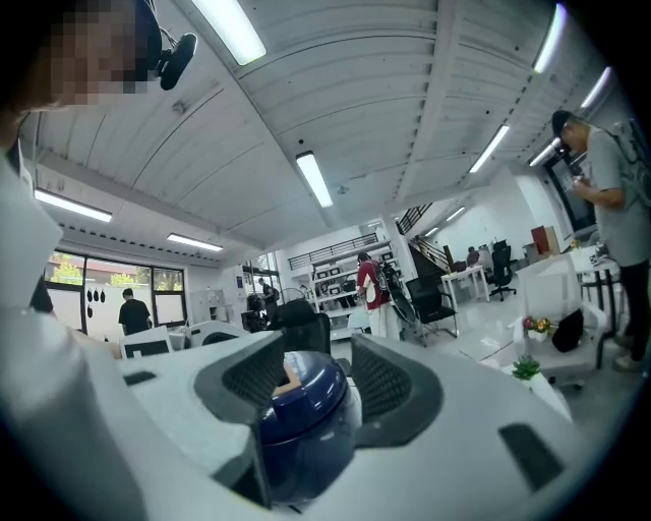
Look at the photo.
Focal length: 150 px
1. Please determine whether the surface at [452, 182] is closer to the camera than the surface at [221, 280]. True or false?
True
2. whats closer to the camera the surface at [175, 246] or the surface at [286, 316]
The surface at [286, 316]
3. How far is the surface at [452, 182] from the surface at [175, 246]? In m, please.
6.97 meters
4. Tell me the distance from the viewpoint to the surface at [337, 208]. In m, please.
3.27 meters
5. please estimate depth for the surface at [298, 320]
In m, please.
1.12 meters
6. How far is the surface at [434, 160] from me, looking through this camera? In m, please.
2.12 meters
